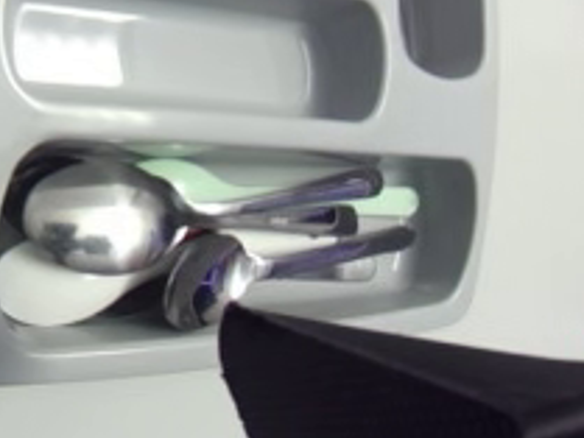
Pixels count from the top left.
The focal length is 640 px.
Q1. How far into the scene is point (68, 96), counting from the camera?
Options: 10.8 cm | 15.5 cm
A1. 15.5 cm

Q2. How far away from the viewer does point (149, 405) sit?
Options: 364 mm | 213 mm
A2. 213 mm

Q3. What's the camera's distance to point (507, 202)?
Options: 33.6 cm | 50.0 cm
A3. 33.6 cm

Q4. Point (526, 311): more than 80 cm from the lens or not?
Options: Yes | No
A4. No

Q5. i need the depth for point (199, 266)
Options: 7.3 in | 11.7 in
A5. 7.3 in

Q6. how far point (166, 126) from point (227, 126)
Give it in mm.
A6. 19 mm

